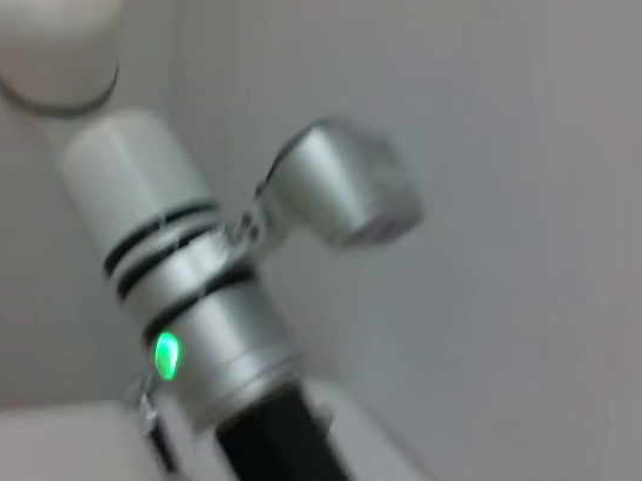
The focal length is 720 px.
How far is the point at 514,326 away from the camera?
58.4cm

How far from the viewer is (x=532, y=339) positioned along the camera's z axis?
569 mm

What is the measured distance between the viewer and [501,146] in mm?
583

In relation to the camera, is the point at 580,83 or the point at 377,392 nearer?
the point at 580,83

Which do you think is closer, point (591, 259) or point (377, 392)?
point (591, 259)

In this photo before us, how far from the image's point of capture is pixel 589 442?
52.8 centimetres

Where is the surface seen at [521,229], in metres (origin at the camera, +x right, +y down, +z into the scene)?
(0.158, -0.009, 0.571)

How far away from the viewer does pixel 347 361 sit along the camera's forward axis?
782 mm

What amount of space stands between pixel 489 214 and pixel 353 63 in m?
0.237

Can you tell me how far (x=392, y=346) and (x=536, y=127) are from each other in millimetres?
271

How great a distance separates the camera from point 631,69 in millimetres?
485

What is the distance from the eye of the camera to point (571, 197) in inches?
20.86

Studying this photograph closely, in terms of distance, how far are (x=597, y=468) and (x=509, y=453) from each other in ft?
0.278

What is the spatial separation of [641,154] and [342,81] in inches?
13.73

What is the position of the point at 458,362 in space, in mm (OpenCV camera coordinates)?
(122, 109, 643)

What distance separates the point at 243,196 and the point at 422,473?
439mm

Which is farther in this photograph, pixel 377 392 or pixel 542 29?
pixel 377 392

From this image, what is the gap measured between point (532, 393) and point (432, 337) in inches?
4.76

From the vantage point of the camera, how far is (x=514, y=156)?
57.1cm

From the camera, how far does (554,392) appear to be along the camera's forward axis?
553 mm

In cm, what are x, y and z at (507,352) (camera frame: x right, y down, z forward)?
(15.2, 9.1, 59.3)
